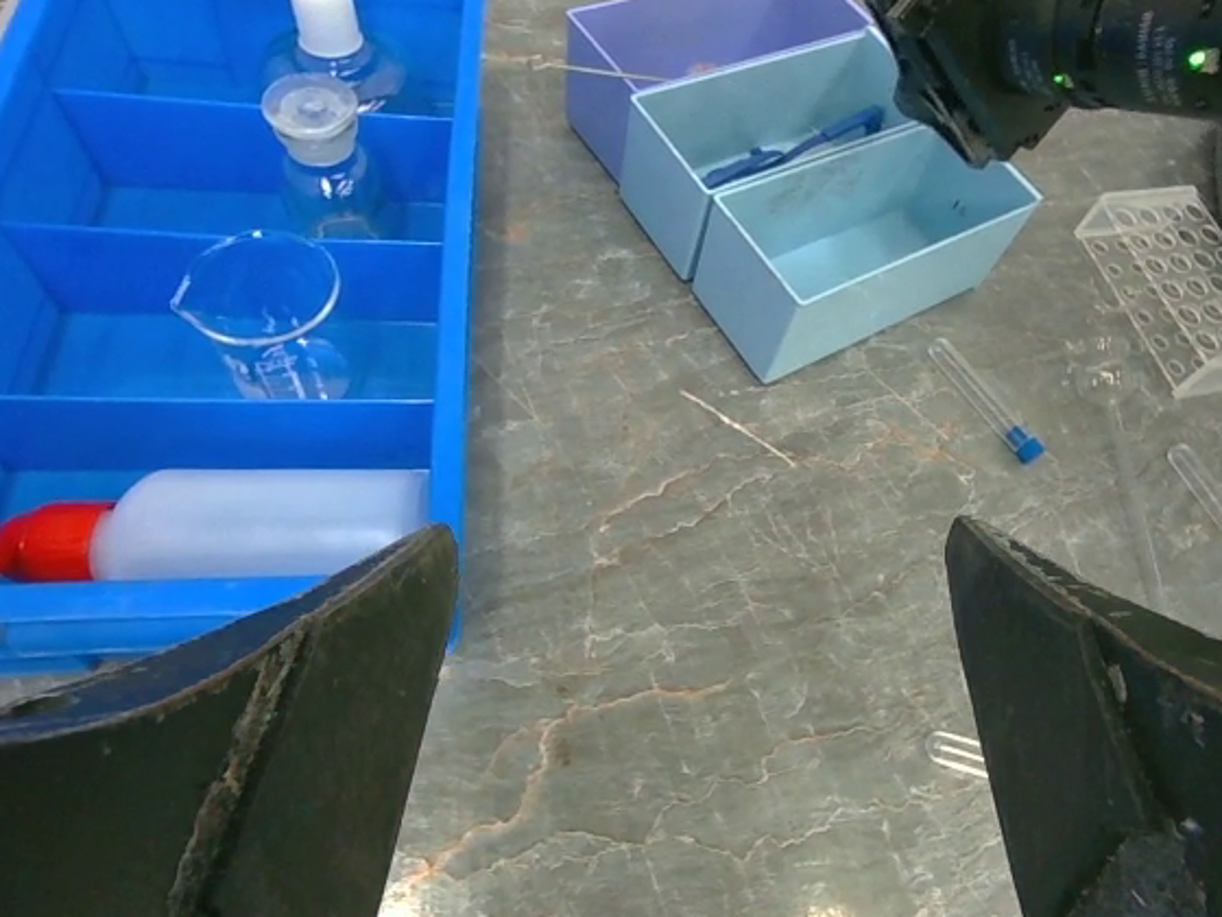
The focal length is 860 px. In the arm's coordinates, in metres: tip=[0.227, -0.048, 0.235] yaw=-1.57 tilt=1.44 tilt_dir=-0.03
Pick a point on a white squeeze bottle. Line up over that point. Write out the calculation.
White squeeze bottle: at (186, 522)
Going straight down, the gripper lands at: (604, 784)
Error right in the picture: about -0.158 m
Error up in the picture: about 0.072 m
Picture right, in the arm's axes = (cos(yaw), sin(yaw)) = (cos(-1.57), sin(-1.57)) = (0.001, -1.000)
Picture up, in the arm's axes = (-sin(yaw), cos(yaw)) = (1.000, 0.001)
Move = error right * picture right + error up * picture up = -0.158 * (0.001, -1.000) + 0.072 * (1.000, 0.001) = (0.072, 0.158) m
Target = tip + move = (0.227, -0.048) + (0.072, 0.158) = (0.299, 0.110) m
Length of the move = sqrt(0.072^2 + 0.158^2) = 0.174 m
Lined up already (within 0.02 m)? 0.174 >= 0.02, so no
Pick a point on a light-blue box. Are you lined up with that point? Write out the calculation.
Light-blue box: at (701, 123)
Going straight down, the gripper lands at: (604, 784)
Error right in the picture: about 0.030 m
Error up in the picture: about 0.344 m
Picture right, in the arm's axes = (cos(yaw), sin(yaw)) = (cos(-1.57), sin(-1.57)) = (0.001, -1.000)
Picture up, in the arm's axes = (-sin(yaw), cos(yaw)) = (1.000, 0.001)
Move = error right * picture right + error up * picture up = 0.030 * (0.001, -1.000) + 0.344 * (1.000, 0.001) = (0.344, -0.030) m
Target = tip + move = (0.227, -0.048) + (0.344, -0.030) = (0.571, -0.078) m
Length of the move = sqrt(0.344^2 + (-0.030)^2) = 0.345 m
Lined up (within 0.02 m)? 0.345 >= 0.02, so no
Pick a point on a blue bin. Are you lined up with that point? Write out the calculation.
Blue bin: at (836, 247)
Going straight down, the gripper lands at: (604, 784)
Error right in the picture: about 0.117 m
Error up in the picture: about 0.299 m
Picture right, in the arm's axes = (cos(yaw), sin(yaw)) = (cos(-1.57), sin(-1.57)) = (0.001, -1.000)
Picture up, in the arm's axes = (-sin(yaw), cos(yaw)) = (1.000, 0.001)
Move = error right * picture right + error up * picture up = 0.117 * (0.001, -1.000) + 0.299 * (1.000, 0.001) = (0.299, -0.117) m
Target = tip + move = (0.227, -0.048) + (0.299, -0.117) = (0.526, -0.165) m
Length of the move = sqrt(0.299^2 + (-0.117)^2) = 0.321 m
Lined up (within 0.02 m)? 0.321 >= 0.02, so no
